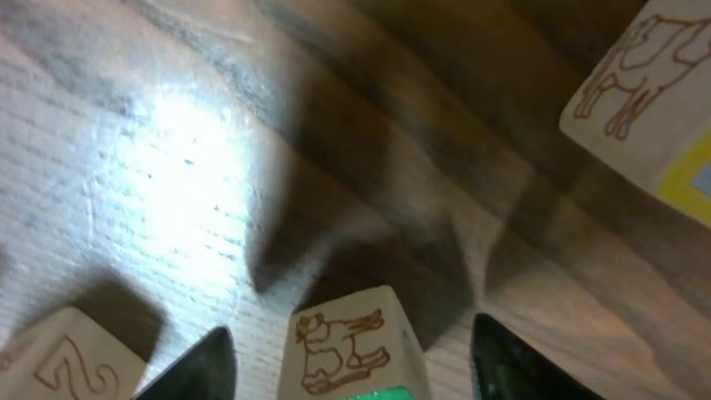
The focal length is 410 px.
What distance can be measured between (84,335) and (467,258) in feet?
0.341

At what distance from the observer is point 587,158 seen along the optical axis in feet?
0.293

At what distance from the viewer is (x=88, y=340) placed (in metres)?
0.106

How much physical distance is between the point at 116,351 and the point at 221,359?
1.95 inches

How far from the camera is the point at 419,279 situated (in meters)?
0.104

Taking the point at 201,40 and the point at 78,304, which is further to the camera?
the point at 78,304

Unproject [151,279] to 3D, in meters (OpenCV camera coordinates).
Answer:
(-0.053, 0.021, 0.103)

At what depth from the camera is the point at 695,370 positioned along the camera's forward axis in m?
0.123

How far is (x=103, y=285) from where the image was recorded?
0.340 ft

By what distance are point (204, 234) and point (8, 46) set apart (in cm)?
5.3

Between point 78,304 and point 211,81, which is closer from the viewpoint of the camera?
point 211,81

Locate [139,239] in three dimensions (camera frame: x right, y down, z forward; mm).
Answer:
(-53, 10, 97)

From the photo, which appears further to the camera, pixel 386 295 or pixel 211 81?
pixel 386 295

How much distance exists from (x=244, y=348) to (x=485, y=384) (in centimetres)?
6.7

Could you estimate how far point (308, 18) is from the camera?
0.245 ft

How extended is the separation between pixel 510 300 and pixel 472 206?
0.105ft

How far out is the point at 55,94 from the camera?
0.080 metres

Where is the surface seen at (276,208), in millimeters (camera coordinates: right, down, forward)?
(-18, 2, 94)

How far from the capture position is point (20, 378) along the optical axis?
0.301ft

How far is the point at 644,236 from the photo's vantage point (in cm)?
9.9
